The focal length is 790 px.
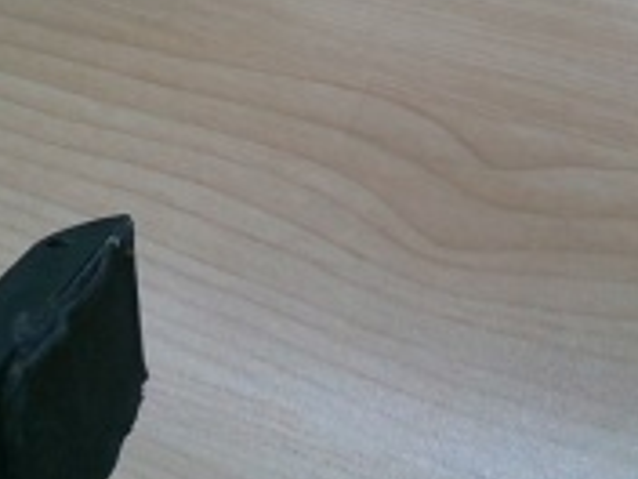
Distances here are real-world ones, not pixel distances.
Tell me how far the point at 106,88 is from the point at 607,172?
0.14 m

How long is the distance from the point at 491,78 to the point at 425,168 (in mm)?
33

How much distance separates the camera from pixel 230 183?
0.20 m

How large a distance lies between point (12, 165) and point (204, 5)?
7.3 centimetres

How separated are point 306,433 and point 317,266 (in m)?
0.04

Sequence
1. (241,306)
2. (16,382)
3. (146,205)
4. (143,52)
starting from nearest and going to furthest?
(16,382), (241,306), (146,205), (143,52)

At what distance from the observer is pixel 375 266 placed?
0.17m

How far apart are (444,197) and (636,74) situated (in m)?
0.06

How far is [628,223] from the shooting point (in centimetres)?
17.0

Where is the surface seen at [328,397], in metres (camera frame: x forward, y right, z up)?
(0.160, 0.002, -0.032)

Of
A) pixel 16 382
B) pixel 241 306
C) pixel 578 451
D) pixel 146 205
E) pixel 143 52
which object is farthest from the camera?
pixel 143 52

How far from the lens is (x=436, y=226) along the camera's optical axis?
0.18m

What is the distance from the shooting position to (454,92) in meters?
0.20

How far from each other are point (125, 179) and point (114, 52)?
0.05 metres

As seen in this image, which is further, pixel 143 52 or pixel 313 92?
pixel 143 52

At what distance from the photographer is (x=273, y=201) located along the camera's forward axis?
0.19 metres

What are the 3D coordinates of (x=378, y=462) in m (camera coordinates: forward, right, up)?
(0.151, 0.012, -0.042)

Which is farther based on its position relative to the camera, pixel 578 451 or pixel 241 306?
pixel 241 306

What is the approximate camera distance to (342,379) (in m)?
0.16

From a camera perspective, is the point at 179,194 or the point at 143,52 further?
the point at 143,52

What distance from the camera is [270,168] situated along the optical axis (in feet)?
0.64

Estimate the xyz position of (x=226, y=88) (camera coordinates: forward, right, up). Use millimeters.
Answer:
(215, -25, 41)

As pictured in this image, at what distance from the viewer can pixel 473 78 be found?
201 millimetres
